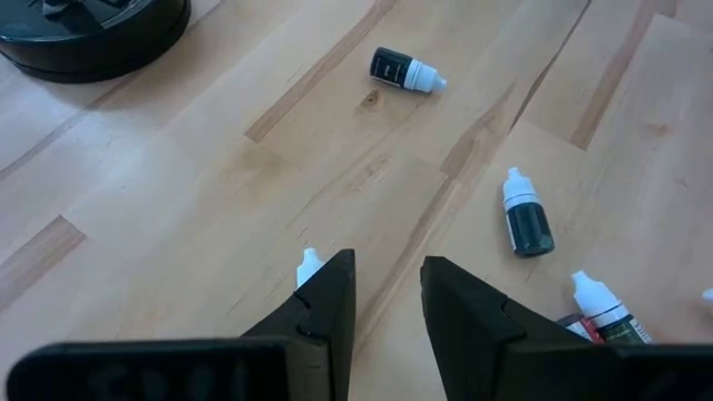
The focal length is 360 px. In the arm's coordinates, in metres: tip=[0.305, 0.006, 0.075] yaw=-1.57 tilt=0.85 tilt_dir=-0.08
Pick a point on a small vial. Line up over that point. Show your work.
Small vial: at (399, 70)
Where the gripper would land: (367, 316)
Error right in the image ≈ 0.018 m
Error up in the image ≈ 0.144 m
Image right, in the arm's axes = (cos(yaw), sin(yaw)) = (cos(-1.57), sin(-1.57)) = (0.001, -1.000)
Image up, in the arm's axes = (-sin(yaw), cos(yaw)) = (1.000, 0.001)
Move = error right · image right + error up · image up = 0.018 · (0.001, -1.000) + 0.144 · (1.000, 0.001) = (0.144, -0.018) m
Goal = tip + move = (0.305, 0.006) + (0.144, -0.018) = (0.449, -0.012) m
Distance to move = √(0.144² + (-0.018)²) = 0.145 m
Lined up before the move (within 0.02 m)? 0.145 ≥ 0.02, so no
